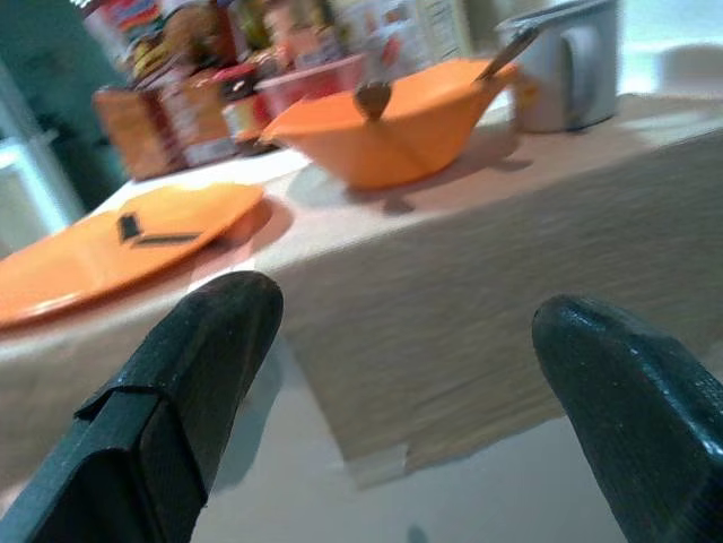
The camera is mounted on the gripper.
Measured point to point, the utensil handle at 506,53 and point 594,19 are 2.2 inches apart.
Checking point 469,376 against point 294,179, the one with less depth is point 469,376.
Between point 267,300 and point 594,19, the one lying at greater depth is point 594,19.
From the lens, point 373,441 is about 12.8 inches away.
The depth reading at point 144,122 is 23.4 inches.
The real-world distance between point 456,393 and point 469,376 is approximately 0.6 inches.
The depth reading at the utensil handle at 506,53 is 12.3 inches.
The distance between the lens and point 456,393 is 12.4 inches.
